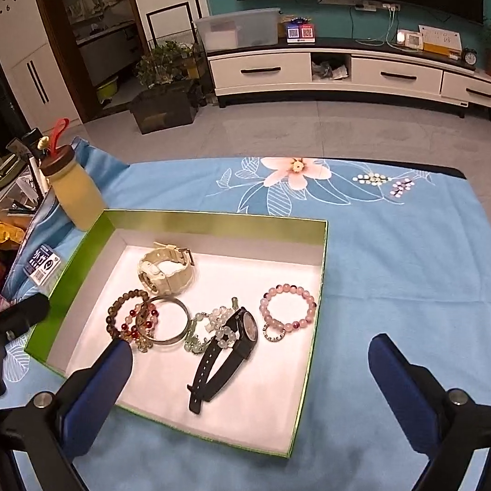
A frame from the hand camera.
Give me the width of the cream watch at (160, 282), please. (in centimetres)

Just about 6.5 cm.

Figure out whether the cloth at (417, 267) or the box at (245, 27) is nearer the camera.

The cloth is closer.

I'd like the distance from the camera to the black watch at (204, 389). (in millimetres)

That's 234 mm.

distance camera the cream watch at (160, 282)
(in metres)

It's 0.298 m away.

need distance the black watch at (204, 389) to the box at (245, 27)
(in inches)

68.8 in or so.

